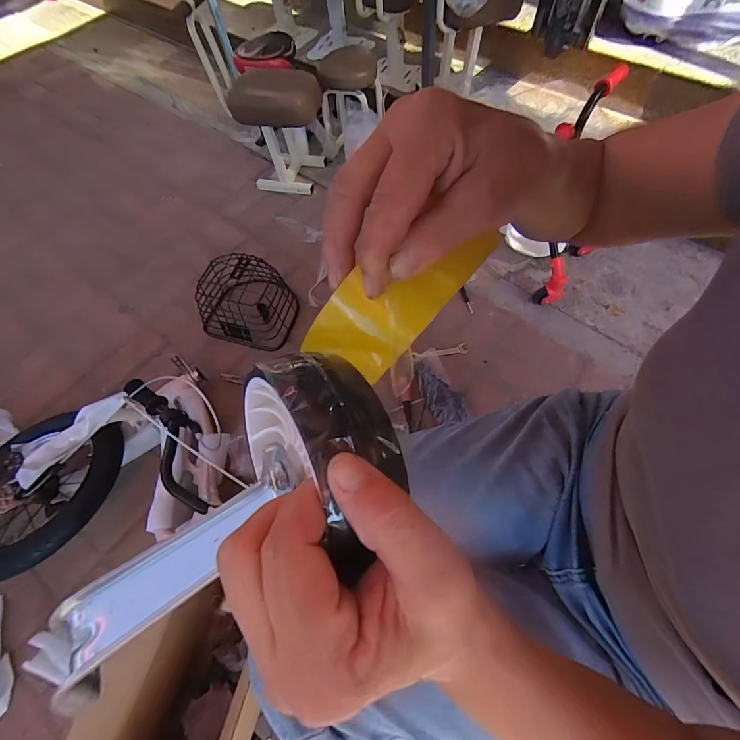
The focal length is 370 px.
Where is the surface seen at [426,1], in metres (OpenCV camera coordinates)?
(0.175, -1.117, 1.055)

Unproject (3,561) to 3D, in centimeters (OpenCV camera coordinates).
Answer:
(-62.0, 32.3, 67.4)

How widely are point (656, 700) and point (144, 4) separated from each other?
257.9cm

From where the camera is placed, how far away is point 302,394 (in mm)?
174

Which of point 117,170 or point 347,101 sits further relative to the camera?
point 117,170

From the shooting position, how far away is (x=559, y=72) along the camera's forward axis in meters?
0.967

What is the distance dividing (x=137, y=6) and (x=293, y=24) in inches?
32.05

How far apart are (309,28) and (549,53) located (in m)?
0.974

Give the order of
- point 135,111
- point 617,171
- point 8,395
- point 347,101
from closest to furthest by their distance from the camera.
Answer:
point 617,171
point 8,395
point 347,101
point 135,111

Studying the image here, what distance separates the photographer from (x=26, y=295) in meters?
1.098

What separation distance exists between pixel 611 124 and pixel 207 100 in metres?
1.620

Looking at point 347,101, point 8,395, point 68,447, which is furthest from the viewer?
point 347,101

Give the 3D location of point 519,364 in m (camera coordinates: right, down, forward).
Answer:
(0.381, -0.016, 0.932)

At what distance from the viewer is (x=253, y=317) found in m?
0.902

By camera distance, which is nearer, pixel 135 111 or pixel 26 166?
pixel 26 166

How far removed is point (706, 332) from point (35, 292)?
4.776 ft

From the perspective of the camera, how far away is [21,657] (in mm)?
730

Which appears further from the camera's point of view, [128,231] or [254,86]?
[128,231]

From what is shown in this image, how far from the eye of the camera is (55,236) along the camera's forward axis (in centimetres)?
120.3

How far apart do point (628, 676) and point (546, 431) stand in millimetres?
203

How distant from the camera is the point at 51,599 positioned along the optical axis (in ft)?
2.502

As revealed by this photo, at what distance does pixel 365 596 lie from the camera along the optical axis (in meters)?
0.133

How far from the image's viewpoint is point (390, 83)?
3.983 feet
